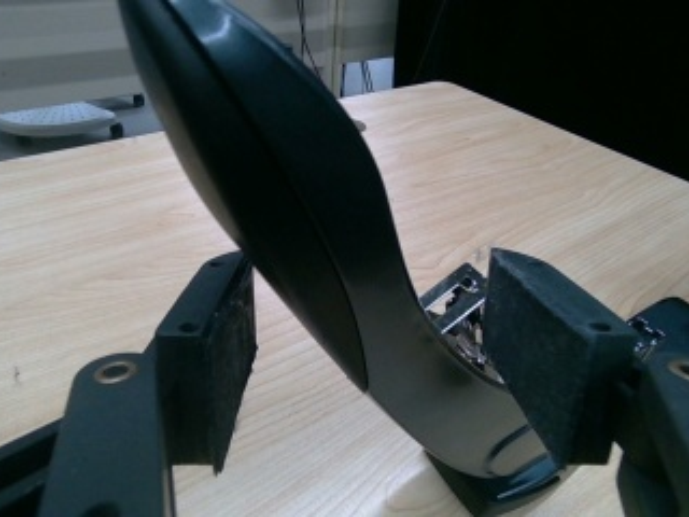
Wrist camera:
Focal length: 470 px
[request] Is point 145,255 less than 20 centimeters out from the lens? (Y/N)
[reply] N
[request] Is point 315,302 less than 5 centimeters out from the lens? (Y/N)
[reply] N
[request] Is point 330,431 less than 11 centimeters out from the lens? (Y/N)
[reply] N
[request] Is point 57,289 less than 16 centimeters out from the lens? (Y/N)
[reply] N
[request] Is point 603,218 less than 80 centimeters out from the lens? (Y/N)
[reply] Y
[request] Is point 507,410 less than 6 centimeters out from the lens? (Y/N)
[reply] N
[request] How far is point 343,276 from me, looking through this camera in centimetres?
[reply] I'd say 7.3 centimeters.
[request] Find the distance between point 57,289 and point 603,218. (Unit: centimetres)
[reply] It comes to 46.9 centimeters.
